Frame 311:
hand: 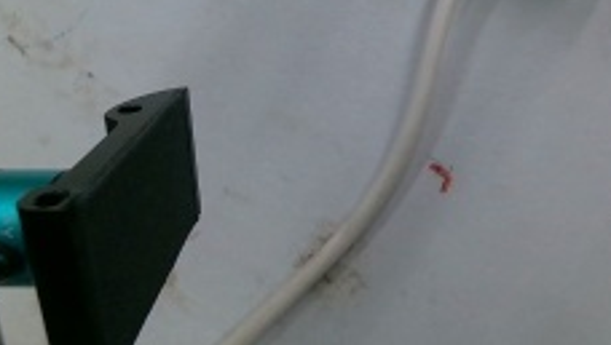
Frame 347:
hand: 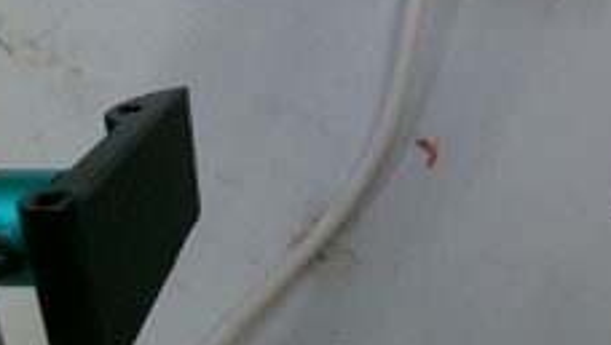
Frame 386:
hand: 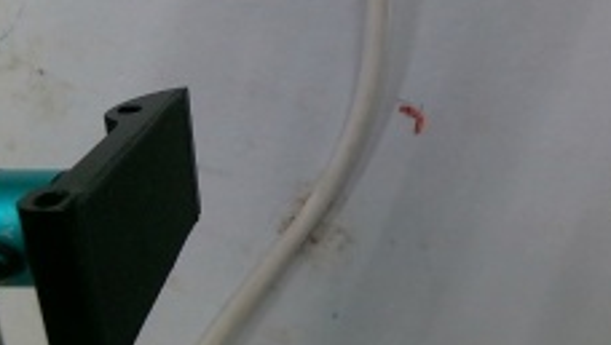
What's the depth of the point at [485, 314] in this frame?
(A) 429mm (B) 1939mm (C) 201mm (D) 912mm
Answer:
C
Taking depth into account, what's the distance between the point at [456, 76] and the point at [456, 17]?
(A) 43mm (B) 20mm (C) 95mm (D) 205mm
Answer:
B
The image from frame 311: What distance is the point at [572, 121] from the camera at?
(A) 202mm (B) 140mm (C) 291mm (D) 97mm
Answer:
A
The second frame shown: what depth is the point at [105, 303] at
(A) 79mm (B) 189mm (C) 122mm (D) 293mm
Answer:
A
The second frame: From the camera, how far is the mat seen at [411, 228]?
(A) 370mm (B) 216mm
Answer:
B
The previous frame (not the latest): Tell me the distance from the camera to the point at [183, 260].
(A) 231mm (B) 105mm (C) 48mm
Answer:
A
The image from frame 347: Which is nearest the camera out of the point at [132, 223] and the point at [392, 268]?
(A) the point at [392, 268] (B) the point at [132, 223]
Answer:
B
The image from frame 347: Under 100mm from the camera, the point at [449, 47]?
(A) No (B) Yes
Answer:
A
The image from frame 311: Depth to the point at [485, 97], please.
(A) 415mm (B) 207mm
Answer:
B
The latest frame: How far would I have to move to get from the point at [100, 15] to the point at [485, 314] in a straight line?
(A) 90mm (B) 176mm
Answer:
B
